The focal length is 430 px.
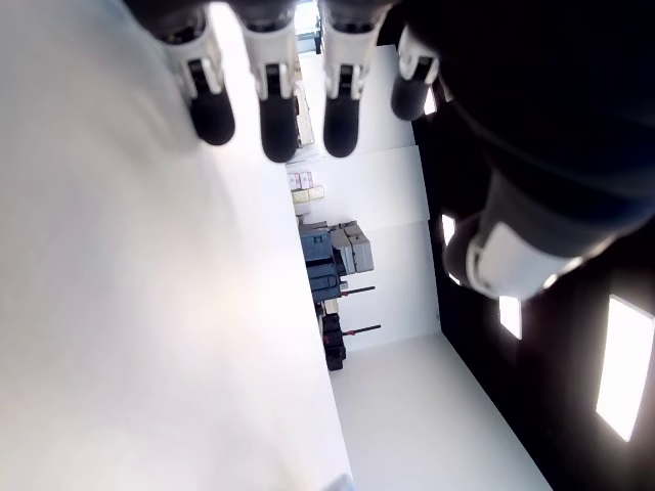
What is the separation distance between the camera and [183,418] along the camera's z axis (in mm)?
82

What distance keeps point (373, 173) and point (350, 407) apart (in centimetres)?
193.0

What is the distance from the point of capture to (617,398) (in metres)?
1.74

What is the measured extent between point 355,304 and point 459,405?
1.37 m

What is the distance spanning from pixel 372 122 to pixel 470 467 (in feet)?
9.20

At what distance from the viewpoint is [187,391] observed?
88mm

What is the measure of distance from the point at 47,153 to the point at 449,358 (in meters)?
3.85

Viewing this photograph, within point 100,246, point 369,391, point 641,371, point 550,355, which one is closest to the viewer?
point 100,246

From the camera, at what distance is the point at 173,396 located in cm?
8.0

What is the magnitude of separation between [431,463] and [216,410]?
9.638 feet

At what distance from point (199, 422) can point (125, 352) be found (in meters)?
0.04

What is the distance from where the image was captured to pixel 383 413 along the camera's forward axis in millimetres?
3087

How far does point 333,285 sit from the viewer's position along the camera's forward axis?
10.690 feet

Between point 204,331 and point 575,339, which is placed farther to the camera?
point 575,339

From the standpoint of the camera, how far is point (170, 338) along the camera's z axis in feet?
0.28

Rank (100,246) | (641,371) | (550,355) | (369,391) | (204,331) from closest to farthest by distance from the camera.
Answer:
(100,246) → (204,331) → (641,371) → (550,355) → (369,391)

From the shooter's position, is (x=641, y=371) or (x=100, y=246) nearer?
(x=100, y=246)

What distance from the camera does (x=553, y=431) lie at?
7.793ft

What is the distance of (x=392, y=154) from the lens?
11.570 feet

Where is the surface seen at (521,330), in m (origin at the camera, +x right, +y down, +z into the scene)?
(1.362, 0.537, 2.719)

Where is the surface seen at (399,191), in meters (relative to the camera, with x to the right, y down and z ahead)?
(0.630, -0.534, 3.627)

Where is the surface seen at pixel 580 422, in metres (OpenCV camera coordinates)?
(1.597, 1.061, 2.117)
